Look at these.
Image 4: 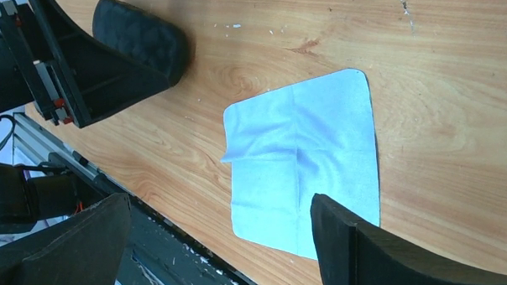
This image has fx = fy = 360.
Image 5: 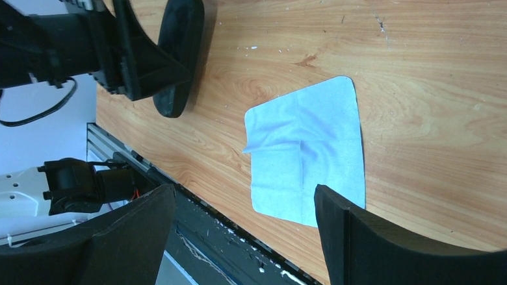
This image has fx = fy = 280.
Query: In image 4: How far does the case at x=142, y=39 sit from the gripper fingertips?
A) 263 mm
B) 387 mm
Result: A) 263 mm
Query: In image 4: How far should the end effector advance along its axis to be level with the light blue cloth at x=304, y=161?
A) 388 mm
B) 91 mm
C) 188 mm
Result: B) 91 mm
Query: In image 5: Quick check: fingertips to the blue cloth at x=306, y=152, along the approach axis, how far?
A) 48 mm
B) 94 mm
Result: B) 94 mm
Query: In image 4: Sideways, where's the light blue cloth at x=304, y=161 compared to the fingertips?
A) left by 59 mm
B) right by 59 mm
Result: B) right by 59 mm
